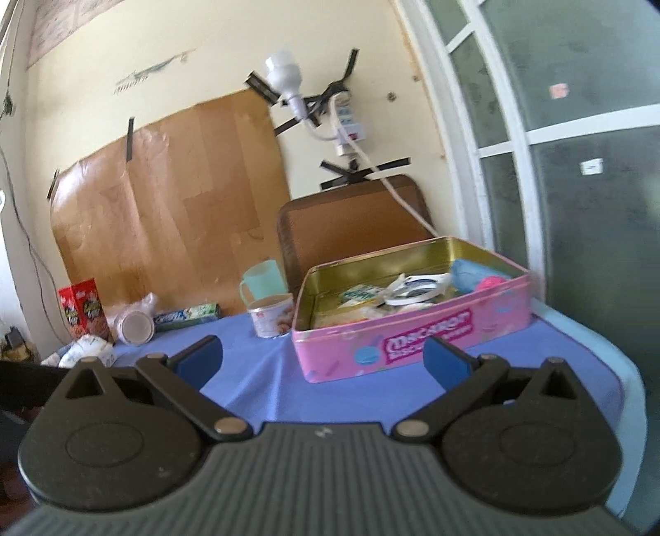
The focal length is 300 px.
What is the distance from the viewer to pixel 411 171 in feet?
2.353

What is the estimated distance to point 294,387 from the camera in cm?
33.4

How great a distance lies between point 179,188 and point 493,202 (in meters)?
0.771

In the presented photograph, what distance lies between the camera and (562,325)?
283 mm

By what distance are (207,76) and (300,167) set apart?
35.9 centimetres

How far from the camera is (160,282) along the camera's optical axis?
2.454ft

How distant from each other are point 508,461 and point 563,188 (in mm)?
480

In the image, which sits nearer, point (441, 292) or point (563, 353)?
point (563, 353)

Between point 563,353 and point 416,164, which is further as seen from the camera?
point 416,164

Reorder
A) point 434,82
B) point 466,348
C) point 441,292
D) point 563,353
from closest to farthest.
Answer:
point 563,353, point 466,348, point 441,292, point 434,82

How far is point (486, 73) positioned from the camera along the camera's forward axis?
0.472 metres

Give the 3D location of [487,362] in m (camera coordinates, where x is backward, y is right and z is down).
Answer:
(-0.081, 0.051, 0.031)

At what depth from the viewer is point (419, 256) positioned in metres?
0.609

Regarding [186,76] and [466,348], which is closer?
[466,348]

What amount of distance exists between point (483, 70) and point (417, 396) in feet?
2.029

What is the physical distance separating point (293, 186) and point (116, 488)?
0.719 meters

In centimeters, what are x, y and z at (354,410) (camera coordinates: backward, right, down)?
(-27.7, 3.3, 14.5)

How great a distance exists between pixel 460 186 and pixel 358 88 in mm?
353

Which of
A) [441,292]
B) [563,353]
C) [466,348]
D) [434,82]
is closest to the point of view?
[563,353]

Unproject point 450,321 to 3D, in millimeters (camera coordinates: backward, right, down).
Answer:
(-311, 142, 64)

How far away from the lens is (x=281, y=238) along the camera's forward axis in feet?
2.333

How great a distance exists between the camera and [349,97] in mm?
627

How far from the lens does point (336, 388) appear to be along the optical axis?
1.049 ft
